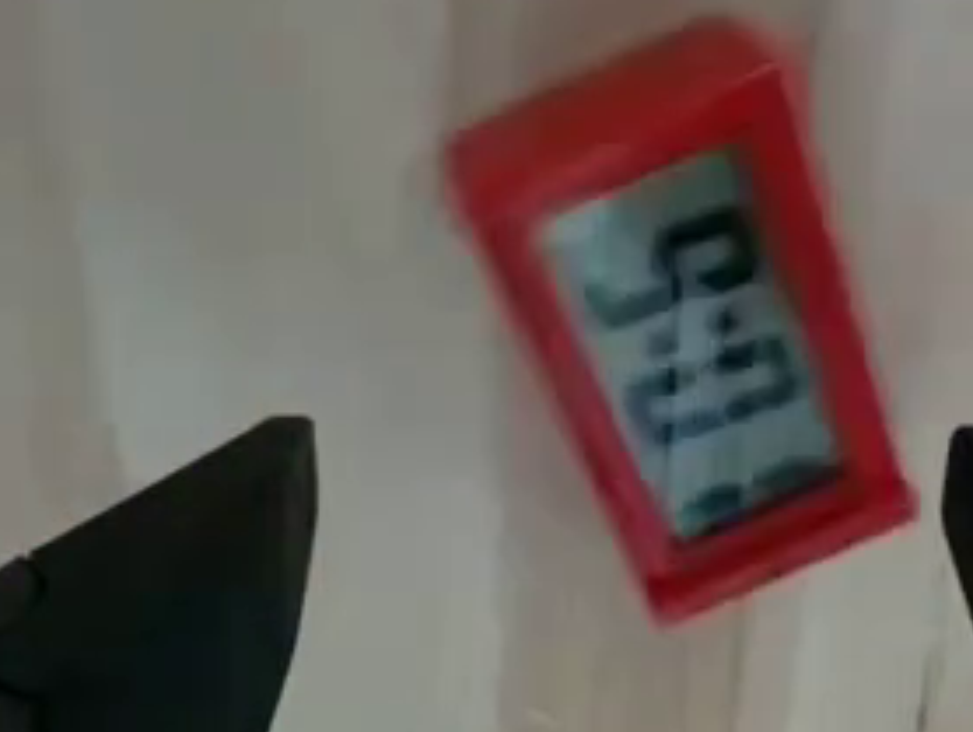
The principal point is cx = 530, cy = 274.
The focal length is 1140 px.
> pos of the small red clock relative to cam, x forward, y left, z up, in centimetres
(11.5, -1.1, 0.9)
